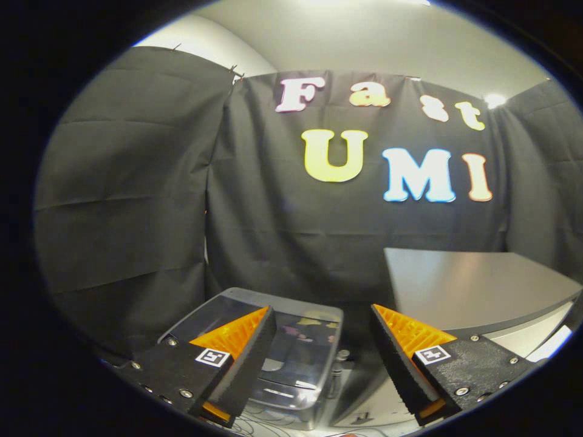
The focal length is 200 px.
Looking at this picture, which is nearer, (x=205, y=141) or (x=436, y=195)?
(x=436, y=195)

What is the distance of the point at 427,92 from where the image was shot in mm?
696

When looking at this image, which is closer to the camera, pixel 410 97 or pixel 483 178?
pixel 483 178

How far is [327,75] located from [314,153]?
646mm

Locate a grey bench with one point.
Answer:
(472,291)

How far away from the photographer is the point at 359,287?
79.0cm

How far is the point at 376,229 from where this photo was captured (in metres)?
0.80

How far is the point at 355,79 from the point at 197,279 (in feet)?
4.93

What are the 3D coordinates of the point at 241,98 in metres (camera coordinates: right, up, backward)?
(-0.329, 0.783, -0.894)

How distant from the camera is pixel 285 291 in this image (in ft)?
2.81

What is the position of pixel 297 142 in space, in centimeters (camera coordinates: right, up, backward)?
(1.6, 41.9, -88.4)

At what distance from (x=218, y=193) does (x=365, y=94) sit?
97.8 cm

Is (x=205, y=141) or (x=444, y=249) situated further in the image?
(x=205, y=141)

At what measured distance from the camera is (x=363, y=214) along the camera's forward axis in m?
0.81

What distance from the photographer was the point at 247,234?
2.879 ft

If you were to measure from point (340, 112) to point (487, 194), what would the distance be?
928 millimetres

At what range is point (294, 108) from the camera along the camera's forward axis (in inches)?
34.71

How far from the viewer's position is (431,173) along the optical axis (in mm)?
714
